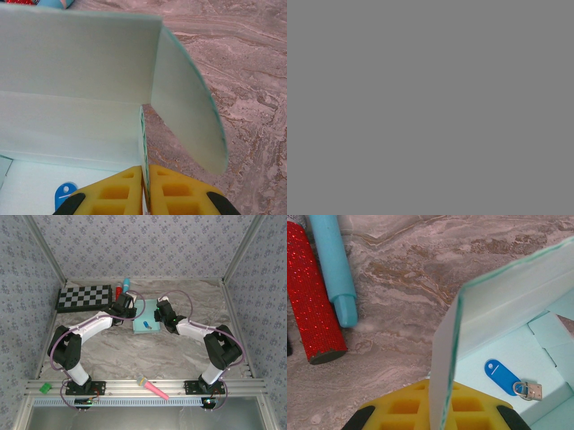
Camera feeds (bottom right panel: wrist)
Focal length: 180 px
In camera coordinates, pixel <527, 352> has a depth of 0.225 meters.
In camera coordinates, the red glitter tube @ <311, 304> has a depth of 0.197 meters.
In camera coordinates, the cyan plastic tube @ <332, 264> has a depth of 0.218 meters.
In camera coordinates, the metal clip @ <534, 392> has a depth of 0.206 meters.
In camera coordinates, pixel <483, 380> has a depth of 0.212 meters.
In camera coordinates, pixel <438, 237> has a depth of 0.269 meters.
